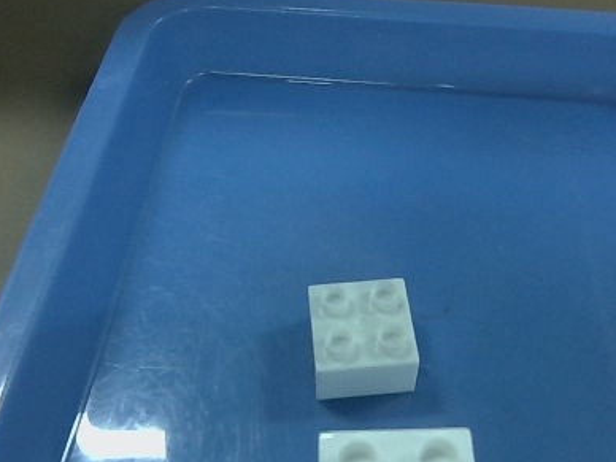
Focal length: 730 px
The z-distance from the camera to the surface at (x=115, y=361) is 25 cm.
Along the camera's viewing axis, the surface at (x=211, y=238) is 28 cm out.
The surface at (x=57, y=313) has a depth from the camera of 23 cm.
From the look of it, the surface at (x=575, y=81) is 32 cm from the camera.
From the lens, the surface at (x=488, y=399) is about 23 cm away.
The segment joining the surface at (x=321, y=135) and the surface at (x=426, y=305) has a length of 9 cm.
From the viewpoint of this photo, the surface at (x=321, y=135) is 31 cm away.
The straight-line distance between the surface at (x=488, y=399) and the surface at (x=57, y=313) is 14 cm.
